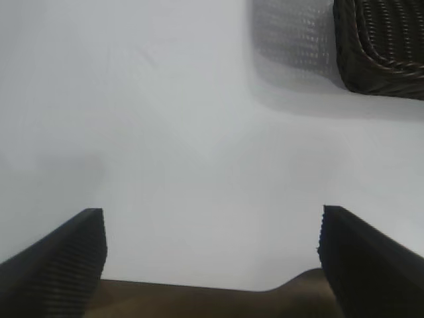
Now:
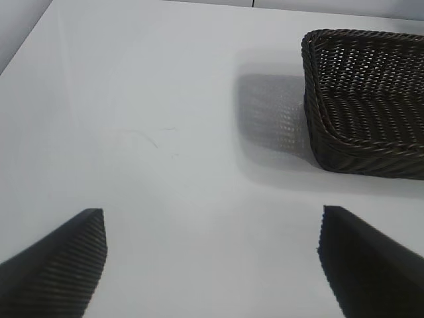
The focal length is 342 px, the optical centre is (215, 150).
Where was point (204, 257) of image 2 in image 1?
[211, 193]
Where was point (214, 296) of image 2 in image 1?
[222, 234]
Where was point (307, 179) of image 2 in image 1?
[329, 103]
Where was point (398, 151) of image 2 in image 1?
out of view
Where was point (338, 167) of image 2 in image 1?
[367, 90]
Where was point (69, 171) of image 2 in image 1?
[55, 95]
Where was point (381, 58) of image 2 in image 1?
out of view
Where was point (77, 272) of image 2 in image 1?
on the gripper
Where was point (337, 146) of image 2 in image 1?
[373, 70]
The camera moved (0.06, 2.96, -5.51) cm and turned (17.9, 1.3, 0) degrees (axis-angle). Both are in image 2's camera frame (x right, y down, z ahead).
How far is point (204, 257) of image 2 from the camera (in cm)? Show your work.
In image 1: (211, 193)
Lens distortion: small
Without the rotation = (211, 193) rotated by (-17.9, -1.3, 0) degrees = (202, 310)
Shift in y = 310 - 257 = 53 px
Pixels from centre = 310 - 150 = 160 px
Depth = (focal length * move down - pixels from centre * move ahead) / shift = (342 * 2.96 - 160 * (-5.51)) / 53 = (1012.32 - (-881.6)) / 53 = 1893.92 / 53 = 35.7 cm
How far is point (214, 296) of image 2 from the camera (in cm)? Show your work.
In image 1: (222, 234)
Lens distortion: small
Without the rotation = (222, 234) rotated by (-17.9, -1.3, 0) degrees = (215, 361)
Shift in y = 361 - 296 = 65 px
Pixels from centre = 361 - 150 = 211 px
Depth = (focal length * move down - pixels from centre * move ahead) / shift = (342 * 2.96 - 211 * (-5.51)) / 65 = (1012.32 - (-1162.61)) / 65 = 2174.93 / 65 = 33.5 cm
